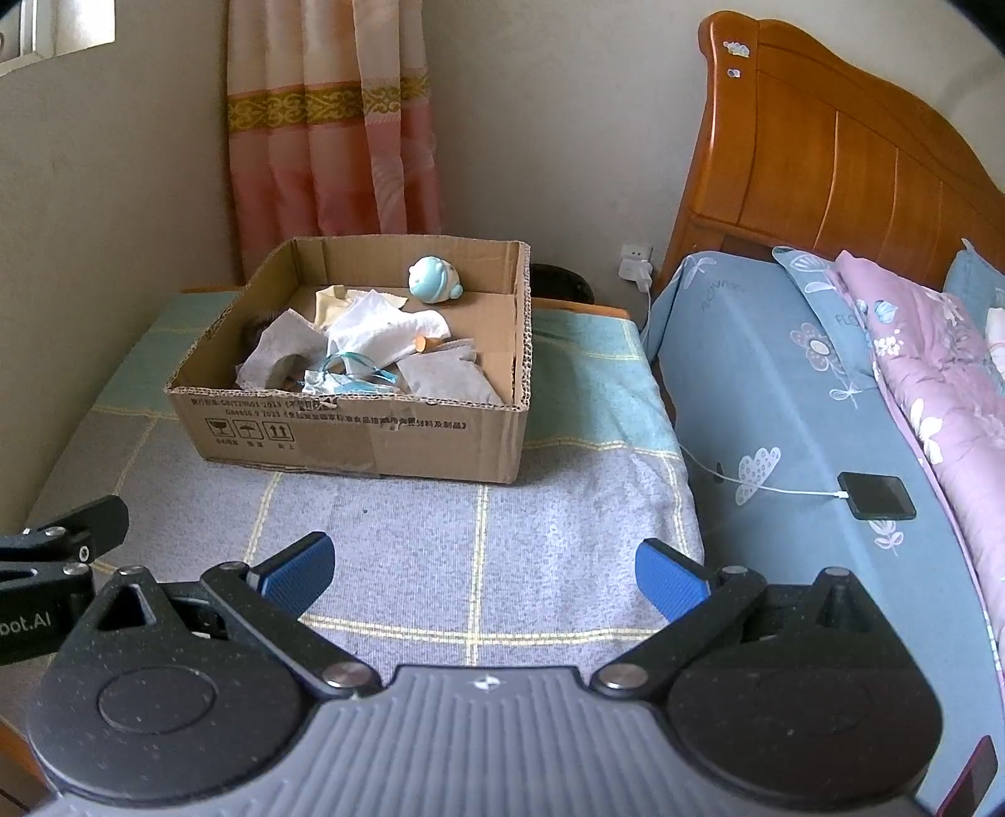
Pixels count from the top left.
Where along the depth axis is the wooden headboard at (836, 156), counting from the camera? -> 754 millimetres
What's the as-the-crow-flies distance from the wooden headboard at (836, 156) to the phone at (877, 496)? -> 874 millimetres
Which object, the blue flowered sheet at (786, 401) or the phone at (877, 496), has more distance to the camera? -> the blue flowered sheet
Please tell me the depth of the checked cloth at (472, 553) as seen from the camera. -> 301 millimetres
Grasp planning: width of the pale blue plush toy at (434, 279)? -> 51 millimetres
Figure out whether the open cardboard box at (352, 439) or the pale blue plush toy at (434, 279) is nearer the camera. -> the open cardboard box
